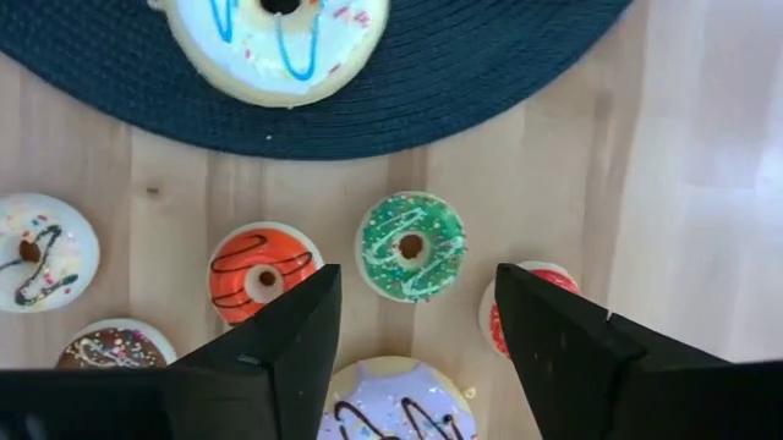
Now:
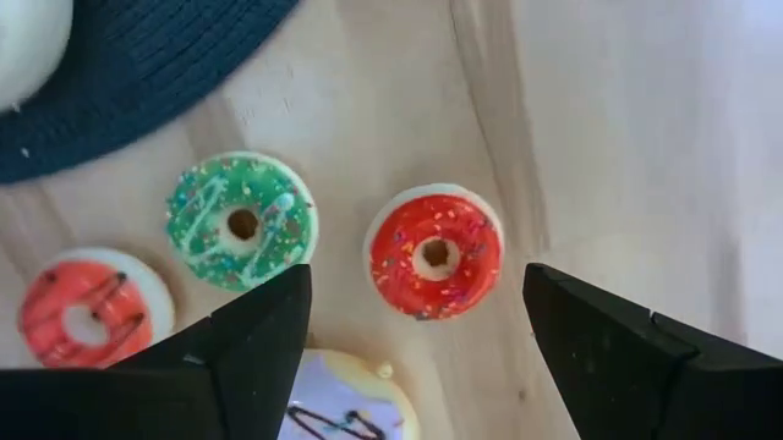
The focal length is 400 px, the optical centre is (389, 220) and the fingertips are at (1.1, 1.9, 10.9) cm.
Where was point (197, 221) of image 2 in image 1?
[390, 234]
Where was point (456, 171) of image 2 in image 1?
[558, 257]
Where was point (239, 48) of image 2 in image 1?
[454, 125]
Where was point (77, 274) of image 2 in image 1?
[281, 242]
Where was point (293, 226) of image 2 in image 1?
[455, 261]
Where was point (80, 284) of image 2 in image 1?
[284, 250]
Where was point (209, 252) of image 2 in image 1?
[388, 259]
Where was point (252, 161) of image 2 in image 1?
[445, 206]
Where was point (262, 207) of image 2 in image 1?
[440, 240]
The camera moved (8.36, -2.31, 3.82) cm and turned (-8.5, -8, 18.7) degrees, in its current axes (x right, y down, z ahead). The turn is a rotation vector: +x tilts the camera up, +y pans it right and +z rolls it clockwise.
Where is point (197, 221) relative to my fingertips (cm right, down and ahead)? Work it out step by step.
Match in image 1: (390, 234)
Lens distortion: small
Without the rotation = (390, 234) rotated by (8.5, 8, -18.7) degrees = (440, 165)
Shift in x = 440 - 197 = 243 px
Pixels from centre = 440 - 389 = 51 px
Depth = (focal length × move right - pixels from centre × move ahead) / shift = (400 × 8.36 - 51 × 3.82) / 243 = (3344 - 194.82) / 243 = 3149.18 / 243 = 13.0 cm
Right of the camera = (x - centre x) × depth / focal length = (197 - 389) × 13.0 / 400 = -6.2 cm
Down from the camera = (y - centre y) × depth / focal length = (221 - 220) × 13.0 / 400 = 0.0 cm
From the fingertips = (right, down, depth) - fingertips = (-6.2, 0.0, 13.0) - (1.1, 1.9, 10.9) = (-7.3, -1.9, 2.1) cm
Would closing now pinch that exact spot? no
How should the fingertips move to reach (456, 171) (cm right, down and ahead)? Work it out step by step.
Match in image 1: (558, 257)
Lens distortion: small
Without the rotation = (558, 257) rotated by (8.5, 8, -18.7) degrees = (623, 129)
Shift in x = 623 - 456 = 167 px
Pixels from centre = 623 - 389 = 234 px
Depth = (focal length × move right - pixels from centre × move ahead) / shift = (400 × 8.36 - 234 × 3.82) / 167 = (3344 - 893.88) / 167 = 2450.12 / 167 = 14.7 cm
Right of the camera = (x - centre x) × depth / focal length = (456 - 389) × 14.7 / 400 = 2.5 cm
Down from the camera = (y - centre y) × depth / focal length = (171 - 220) × 14.7 / 400 = -1.8 cm
From the fingertips = (right, down, depth) - fingertips = (2.5, -1.8, 14.7) - (1.1, 1.9, 10.9) = (1.4, -3.7, 3.8) cm
Would closing now pinch that exact spot? no
